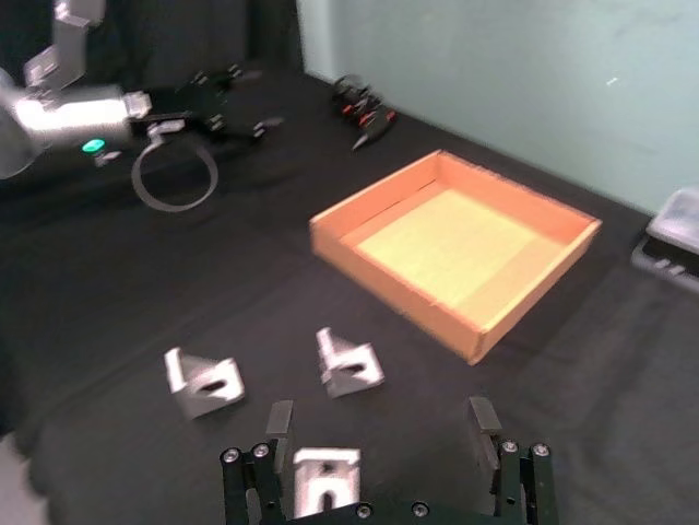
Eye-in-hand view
camera range to point (87,18): 31 cm.
depth of point (543,290): 39 cm.
depth at the box at (393,291): 38 cm.
